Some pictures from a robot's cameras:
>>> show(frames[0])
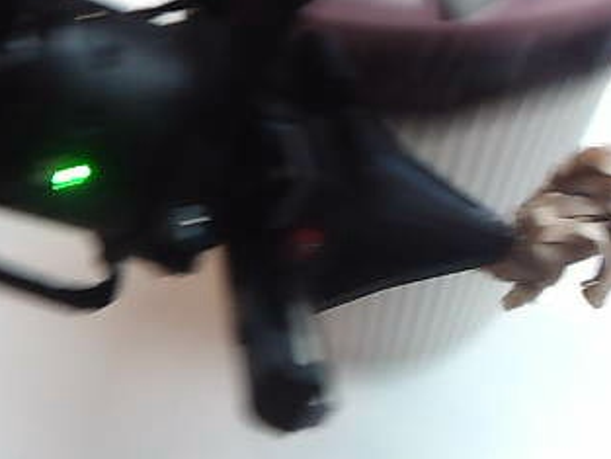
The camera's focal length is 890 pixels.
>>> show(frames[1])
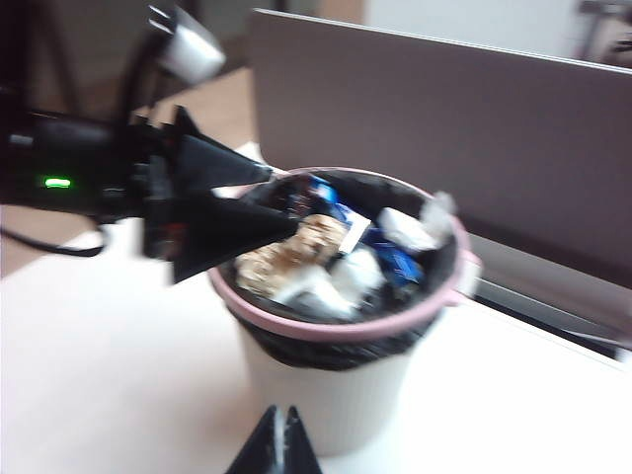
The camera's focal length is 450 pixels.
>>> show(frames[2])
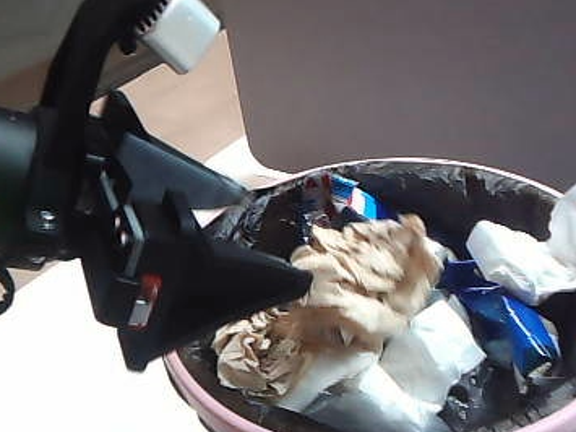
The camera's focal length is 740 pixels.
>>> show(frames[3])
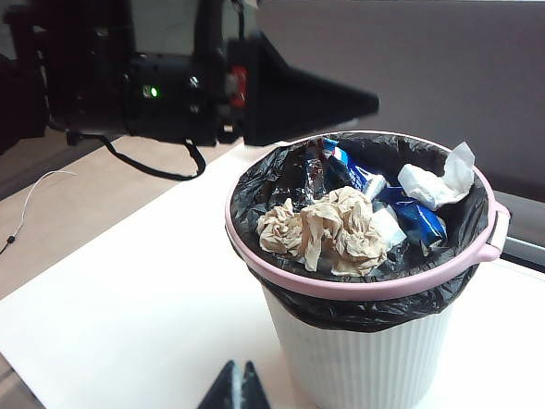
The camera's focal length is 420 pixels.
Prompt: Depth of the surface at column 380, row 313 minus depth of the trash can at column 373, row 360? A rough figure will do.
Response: Roughly -80 mm

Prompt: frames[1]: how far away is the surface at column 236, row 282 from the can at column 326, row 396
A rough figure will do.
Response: Roughly 144 mm

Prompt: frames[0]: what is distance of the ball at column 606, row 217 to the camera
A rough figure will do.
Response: Roughly 280 mm

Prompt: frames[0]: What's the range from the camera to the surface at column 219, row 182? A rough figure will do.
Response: Roughly 219 mm

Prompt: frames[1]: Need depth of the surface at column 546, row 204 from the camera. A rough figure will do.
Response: Roughly 704 mm

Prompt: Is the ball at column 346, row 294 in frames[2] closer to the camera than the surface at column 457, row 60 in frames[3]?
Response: Yes

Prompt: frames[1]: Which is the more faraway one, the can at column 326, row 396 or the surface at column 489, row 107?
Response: The surface at column 489, row 107

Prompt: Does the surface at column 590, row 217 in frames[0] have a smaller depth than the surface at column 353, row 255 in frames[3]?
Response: Yes

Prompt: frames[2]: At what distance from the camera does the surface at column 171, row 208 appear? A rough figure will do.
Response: Roughly 254 mm

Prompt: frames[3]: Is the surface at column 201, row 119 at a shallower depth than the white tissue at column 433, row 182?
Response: Yes

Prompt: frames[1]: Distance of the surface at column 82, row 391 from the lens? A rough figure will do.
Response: Roughly 593 mm

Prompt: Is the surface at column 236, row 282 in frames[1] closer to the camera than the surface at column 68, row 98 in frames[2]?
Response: No

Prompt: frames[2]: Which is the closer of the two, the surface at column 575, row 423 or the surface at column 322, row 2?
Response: The surface at column 575, row 423

